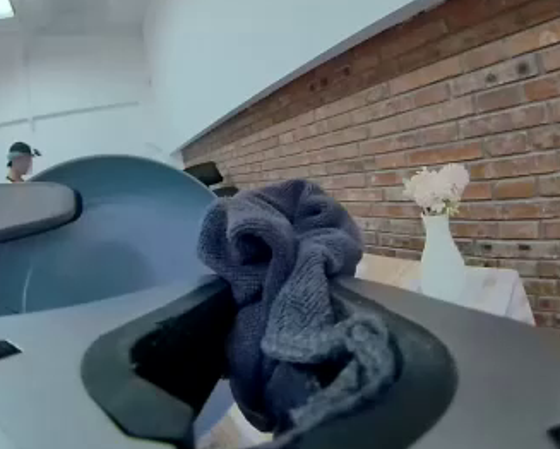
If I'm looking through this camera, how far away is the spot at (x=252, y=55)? 101.4 cm
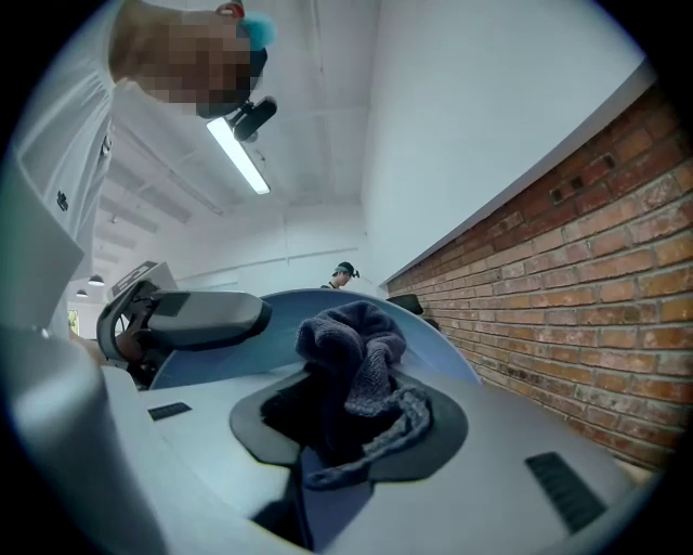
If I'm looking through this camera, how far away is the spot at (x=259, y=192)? 216.1 cm
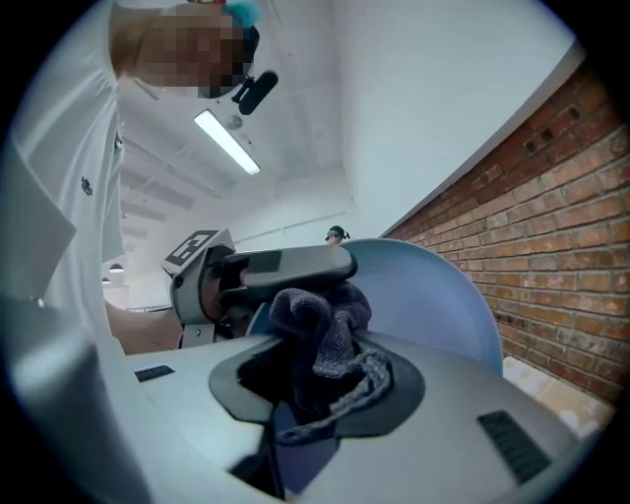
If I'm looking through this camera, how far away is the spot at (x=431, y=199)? 74.4 cm
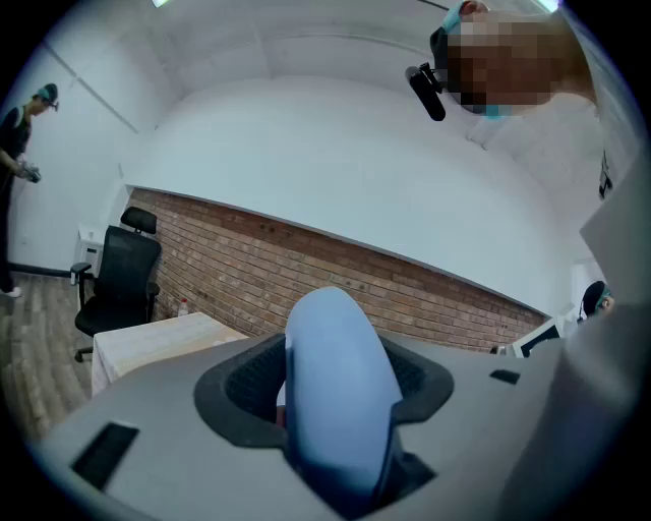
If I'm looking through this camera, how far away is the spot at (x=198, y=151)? 100.3 cm
